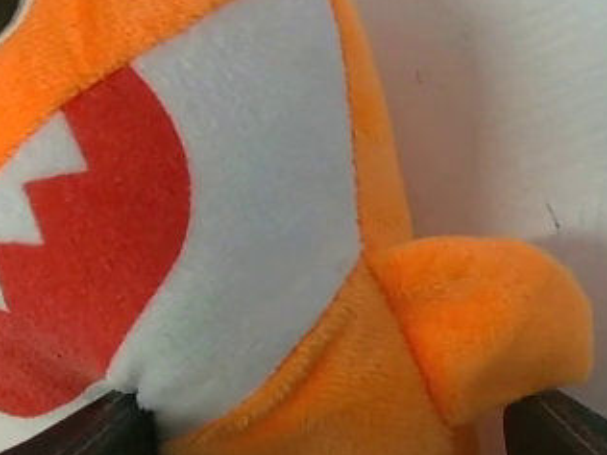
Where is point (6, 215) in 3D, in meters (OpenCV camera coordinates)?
(-0.044, -0.002, 0.113)

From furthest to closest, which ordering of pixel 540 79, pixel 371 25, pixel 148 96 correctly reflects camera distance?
pixel 371 25, pixel 540 79, pixel 148 96

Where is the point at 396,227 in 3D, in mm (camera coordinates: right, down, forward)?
(16, 0, 130)

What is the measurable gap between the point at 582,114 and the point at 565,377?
56 mm

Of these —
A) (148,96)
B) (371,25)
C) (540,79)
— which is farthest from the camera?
(371,25)

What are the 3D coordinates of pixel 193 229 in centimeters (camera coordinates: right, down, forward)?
(-1.6, 0.0, 10.9)

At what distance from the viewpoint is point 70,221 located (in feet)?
0.361

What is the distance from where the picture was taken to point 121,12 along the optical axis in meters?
0.110

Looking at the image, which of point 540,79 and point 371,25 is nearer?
point 540,79

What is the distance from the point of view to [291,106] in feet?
0.378

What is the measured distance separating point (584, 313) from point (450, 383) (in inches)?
1.08

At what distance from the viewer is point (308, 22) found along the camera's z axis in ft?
0.388

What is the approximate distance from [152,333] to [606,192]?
0.092m

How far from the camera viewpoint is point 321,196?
11.7cm

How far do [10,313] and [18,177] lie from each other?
0.022 meters

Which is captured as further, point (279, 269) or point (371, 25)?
point (371, 25)

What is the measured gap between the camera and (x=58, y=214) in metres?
0.110

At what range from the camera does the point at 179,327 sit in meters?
0.110

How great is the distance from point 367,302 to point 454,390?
0.019m

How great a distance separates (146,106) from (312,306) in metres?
0.038

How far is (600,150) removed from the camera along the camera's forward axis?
14.9 cm

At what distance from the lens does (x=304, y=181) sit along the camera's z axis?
0.380 feet
